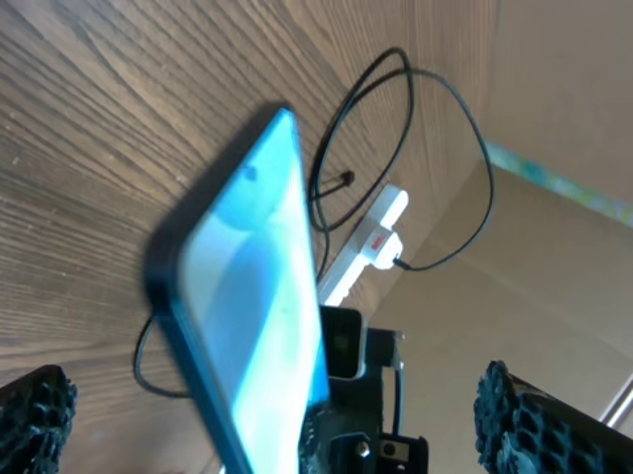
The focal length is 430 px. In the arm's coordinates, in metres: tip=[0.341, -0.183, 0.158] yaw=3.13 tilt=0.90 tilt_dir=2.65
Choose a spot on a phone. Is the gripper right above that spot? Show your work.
Phone: pixel (230, 278)
Where the gripper would land: (240, 358)
Gap right in the picture ≈ 0.004 m
Gap up in the picture ≈ 0.021 m
Picture right, in the arm's axes = (cos(yaw), sin(yaw)) = (cos(3.13), sin(3.13)) = (-1.000, 0.012)
Picture up, in the arm's axes = (-sin(yaw), cos(yaw)) = (-0.012, -1.000)
Move = gap right · picture right + gap up · picture up = 0.004 · (-1.000, 0.012) + 0.021 · (-0.012, -1.000) = (-0.004, -0.021) m
Target = tip + move = (0.341, -0.183) + (-0.004, -0.021) = (0.337, -0.204) m
Length of the move = √((-0.004)² + (-0.021)²) = 0.021 m
Lined up (within 0.02 m)? 0.021 ≥ 0.02, so no
